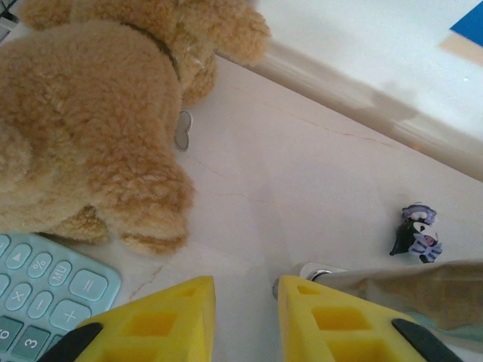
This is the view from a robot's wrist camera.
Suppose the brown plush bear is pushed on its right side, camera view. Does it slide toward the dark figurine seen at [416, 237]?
no

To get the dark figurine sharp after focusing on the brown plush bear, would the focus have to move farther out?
yes

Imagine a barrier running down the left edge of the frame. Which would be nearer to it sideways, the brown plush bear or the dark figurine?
the brown plush bear

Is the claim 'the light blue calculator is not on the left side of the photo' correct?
no

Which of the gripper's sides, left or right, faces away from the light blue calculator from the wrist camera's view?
right

